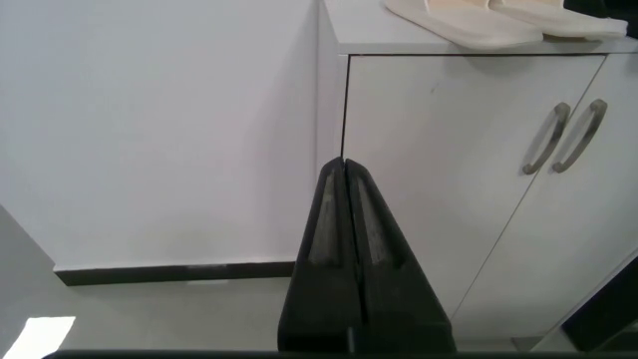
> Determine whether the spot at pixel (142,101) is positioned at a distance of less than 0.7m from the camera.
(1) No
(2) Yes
2
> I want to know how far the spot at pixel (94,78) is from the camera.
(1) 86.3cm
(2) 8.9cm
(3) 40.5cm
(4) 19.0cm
3
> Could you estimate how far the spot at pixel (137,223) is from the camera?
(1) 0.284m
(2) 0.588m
2
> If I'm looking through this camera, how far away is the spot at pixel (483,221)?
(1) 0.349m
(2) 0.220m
1
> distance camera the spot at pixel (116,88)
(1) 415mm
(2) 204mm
1
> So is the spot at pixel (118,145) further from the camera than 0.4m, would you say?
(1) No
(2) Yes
2
